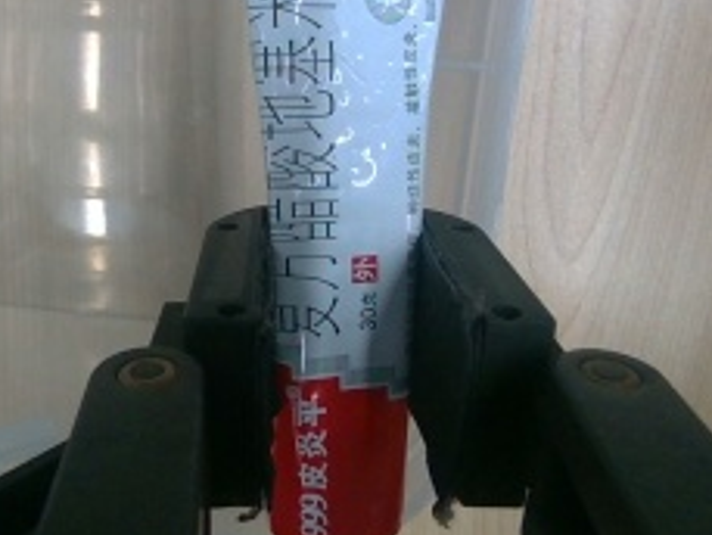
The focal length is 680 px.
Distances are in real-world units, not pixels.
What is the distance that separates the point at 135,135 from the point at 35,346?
89 millimetres

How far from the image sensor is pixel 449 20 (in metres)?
0.21

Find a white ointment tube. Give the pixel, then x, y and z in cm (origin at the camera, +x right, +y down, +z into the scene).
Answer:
[343, 185], at (-0.2, -1.1, 8.9)

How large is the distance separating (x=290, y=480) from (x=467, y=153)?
0.471ft

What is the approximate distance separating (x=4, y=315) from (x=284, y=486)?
0.18 meters

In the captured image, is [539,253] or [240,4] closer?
[240,4]

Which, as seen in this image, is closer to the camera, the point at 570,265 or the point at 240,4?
the point at 240,4

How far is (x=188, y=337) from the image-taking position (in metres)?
0.08

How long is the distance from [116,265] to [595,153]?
0.16 m

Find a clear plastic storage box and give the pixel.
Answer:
[4, 153]

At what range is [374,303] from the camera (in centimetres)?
9.5

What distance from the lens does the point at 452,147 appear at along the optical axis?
21.8 centimetres

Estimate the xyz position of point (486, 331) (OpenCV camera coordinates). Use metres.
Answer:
(0.014, 0.007, 0.078)

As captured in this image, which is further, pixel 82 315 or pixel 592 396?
pixel 82 315

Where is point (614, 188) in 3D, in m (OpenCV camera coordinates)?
(0.080, -0.025, 0.222)

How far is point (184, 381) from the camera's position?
71 millimetres

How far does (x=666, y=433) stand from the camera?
0.221 feet

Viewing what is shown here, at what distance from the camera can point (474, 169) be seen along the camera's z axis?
0.722 ft

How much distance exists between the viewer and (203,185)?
22.1cm
